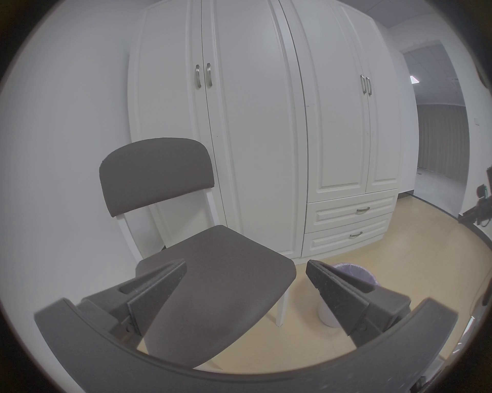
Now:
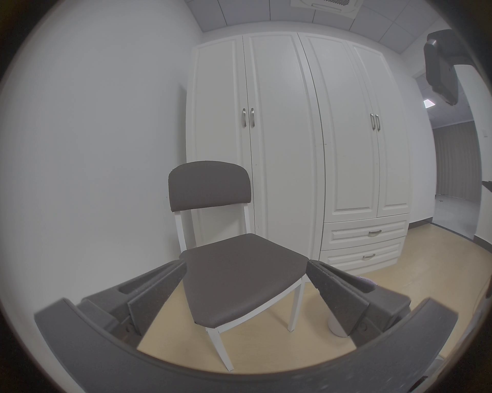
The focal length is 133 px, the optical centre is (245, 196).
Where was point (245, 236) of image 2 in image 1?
[214, 230]
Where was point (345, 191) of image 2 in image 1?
[331, 164]
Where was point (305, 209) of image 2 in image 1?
[284, 188]
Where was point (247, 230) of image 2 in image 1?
[215, 221]
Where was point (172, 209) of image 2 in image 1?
[111, 213]
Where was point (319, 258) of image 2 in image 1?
[303, 241]
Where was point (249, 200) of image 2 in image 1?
[212, 184]
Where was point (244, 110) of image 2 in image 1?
[197, 68]
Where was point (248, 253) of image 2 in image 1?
[213, 258]
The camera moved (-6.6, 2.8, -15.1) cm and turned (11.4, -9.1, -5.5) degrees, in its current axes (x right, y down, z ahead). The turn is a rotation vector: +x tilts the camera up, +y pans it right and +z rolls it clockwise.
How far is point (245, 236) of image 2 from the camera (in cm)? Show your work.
In image 1: (214, 230)
Lens distortion: small
With the camera's turn undone = (214, 230) rotated by (-11.4, 9.1, 5.5) degrees = (230, 256)
Parallax in y = 256 - 236 = 20 px
Pixels from centre = 256 - 196 = 60 px
Depth = (focal length · move down - pixels from centre · move ahead) / parallax = (133 · 2.8 - 60 · (-15.1)) / 20 = (372.4 - (-906)) / 20 = 1278.4 / 20 = 63.9 cm
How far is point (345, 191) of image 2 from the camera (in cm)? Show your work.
In image 1: (331, 164)
Lens distortion: too large to triangulate
Estimated depth ≈ 64.5 cm
